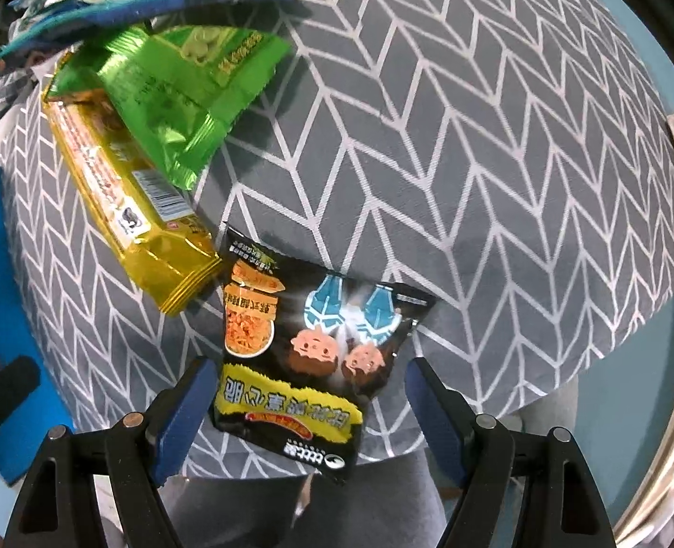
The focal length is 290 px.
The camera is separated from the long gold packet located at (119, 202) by 4 inches.
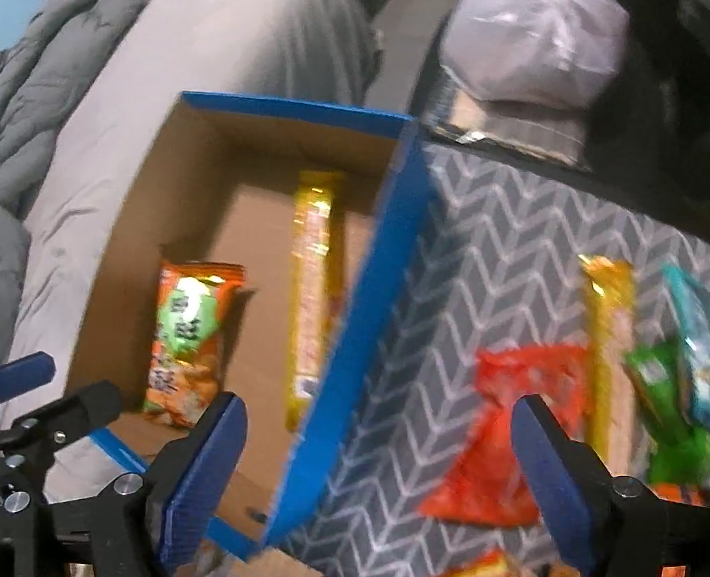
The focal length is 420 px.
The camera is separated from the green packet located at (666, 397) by 8 inches.
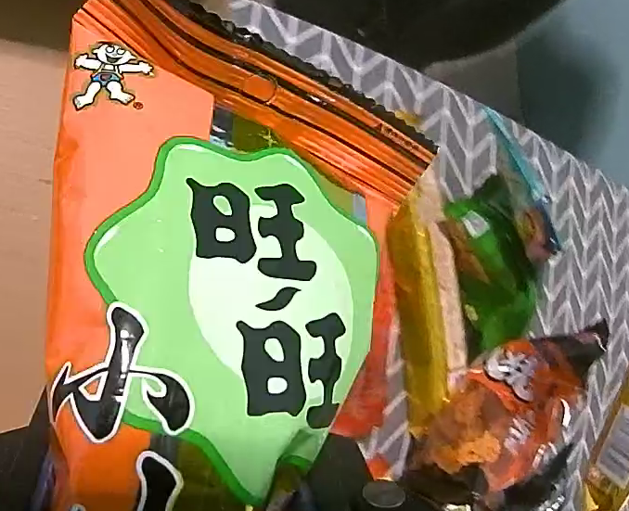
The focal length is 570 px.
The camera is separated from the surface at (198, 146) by 3 inches.
